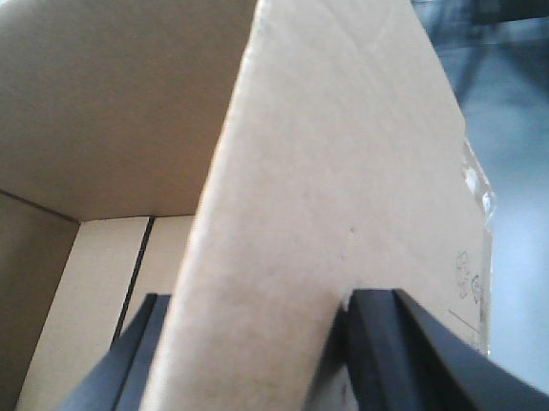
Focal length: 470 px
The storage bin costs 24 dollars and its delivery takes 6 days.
If you measured from the camera, how much farther would pixel (45, 253) be than the box near (326, 152), in inches?

12.6

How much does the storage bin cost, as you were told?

The storage bin costs 24 dollars.

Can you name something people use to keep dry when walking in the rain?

An umbrella

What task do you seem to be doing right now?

I seem to be handling the flap of a cardboard box.

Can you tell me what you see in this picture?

A brown cardboard box with a flap fills most of the view, with dark gripper fingers at the bottom edge and a blurry bluish background at the upper right.

What is the direct line distance between pixel (59, 48) and pixel (271, 66), in inches?

5.7

Checking: how far is the box near (326, 152) from pixel (458, 299), in inches?

5.1

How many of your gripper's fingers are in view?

Two fingers

Compute the norm of the vector from pixel (111, 166) to pixel (45, 253). Give it in inches.

5.9

